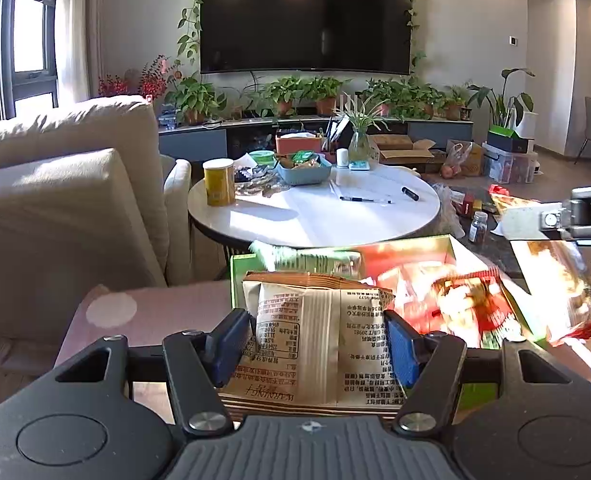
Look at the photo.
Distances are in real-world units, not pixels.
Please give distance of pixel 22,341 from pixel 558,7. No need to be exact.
approx. 5.14 m
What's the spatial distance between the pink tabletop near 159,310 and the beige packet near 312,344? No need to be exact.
approx. 0.33 m
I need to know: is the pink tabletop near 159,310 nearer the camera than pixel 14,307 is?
yes
